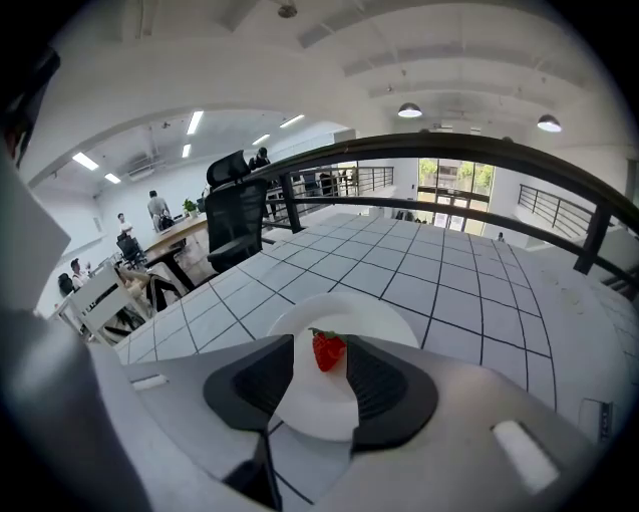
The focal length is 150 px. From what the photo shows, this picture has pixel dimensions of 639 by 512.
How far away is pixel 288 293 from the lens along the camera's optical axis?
0.221 meters

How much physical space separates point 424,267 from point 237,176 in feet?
3.479

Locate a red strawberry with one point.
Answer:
(328, 350)

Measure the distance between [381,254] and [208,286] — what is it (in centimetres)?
34.9

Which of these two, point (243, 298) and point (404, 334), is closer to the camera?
point (404, 334)

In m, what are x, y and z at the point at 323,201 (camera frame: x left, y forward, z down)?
(-0.020, 0.725, -0.271)

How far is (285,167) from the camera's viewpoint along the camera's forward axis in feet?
2.376

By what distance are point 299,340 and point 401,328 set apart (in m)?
0.110

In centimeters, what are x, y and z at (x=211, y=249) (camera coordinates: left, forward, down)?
(72.7, 89.2, -4.7)

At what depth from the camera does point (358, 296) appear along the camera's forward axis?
0.181 m

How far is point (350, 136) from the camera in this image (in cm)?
409.3

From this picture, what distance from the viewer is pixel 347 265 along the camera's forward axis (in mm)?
262

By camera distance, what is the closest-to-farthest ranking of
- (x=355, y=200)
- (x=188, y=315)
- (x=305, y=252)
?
(x=188, y=315)
(x=305, y=252)
(x=355, y=200)

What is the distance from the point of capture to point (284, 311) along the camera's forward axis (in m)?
0.193

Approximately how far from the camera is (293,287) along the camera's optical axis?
232 mm

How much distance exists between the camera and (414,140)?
34.7cm

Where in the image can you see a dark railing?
[450,150]

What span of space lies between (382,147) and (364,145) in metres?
0.067

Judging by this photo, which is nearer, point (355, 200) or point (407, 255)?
point (407, 255)

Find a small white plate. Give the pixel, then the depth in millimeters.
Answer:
[375,322], 153 millimeters
